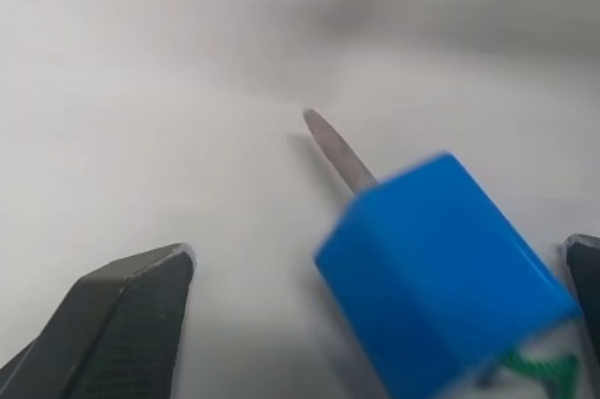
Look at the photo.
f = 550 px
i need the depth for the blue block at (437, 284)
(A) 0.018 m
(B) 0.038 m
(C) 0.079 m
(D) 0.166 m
C
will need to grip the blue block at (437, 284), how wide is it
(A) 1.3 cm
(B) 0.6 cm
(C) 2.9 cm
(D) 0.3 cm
C
